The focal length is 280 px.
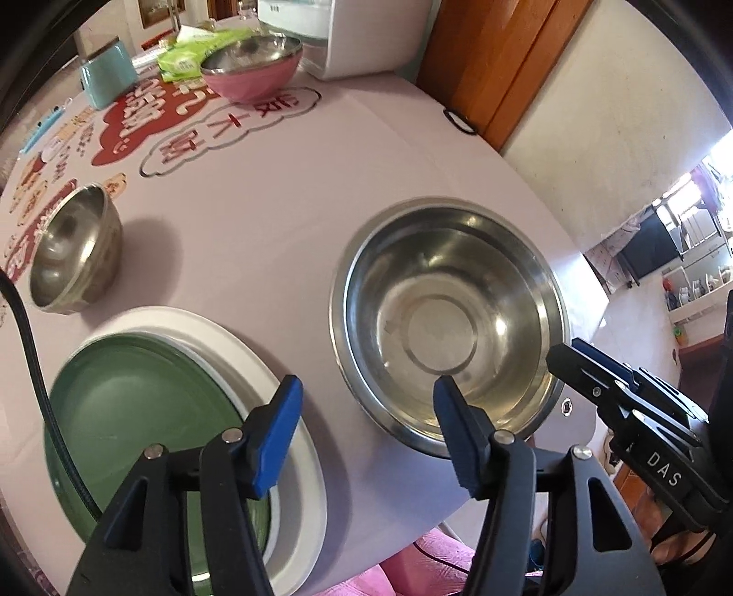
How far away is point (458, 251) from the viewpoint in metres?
0.178

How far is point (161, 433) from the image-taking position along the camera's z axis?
120 mm

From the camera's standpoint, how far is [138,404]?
0.119m

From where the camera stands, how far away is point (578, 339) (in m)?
0.145

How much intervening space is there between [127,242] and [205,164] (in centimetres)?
10.2

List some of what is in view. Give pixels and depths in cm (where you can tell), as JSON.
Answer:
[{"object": "pink bowl", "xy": [251, 68]}, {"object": "green plate", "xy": [137, 412], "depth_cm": 11.8}, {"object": "green packet", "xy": [183, 59]}, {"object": "teal box", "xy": [107, 73]}, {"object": "white plate", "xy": [298, 495], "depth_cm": 12.8}, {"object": "small steel bowl", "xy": [73, 256]}]

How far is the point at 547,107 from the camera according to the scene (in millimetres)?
186

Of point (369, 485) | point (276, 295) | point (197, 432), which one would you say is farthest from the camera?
point (276, 295)

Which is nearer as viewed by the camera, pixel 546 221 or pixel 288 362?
pixel 288 362

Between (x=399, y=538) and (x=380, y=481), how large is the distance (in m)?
0.048

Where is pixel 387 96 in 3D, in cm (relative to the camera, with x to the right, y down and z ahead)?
(2.6, -25.8, 26.8)

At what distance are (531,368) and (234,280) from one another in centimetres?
20.5

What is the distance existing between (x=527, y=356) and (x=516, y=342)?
0.55 inches

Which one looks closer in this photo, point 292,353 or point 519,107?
point 292,353

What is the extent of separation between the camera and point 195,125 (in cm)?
22.2

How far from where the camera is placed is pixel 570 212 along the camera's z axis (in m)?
0.240

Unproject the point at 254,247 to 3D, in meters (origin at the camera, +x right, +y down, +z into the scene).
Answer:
(-0.080, -0.046, 0.189)

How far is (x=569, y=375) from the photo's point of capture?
118 mm
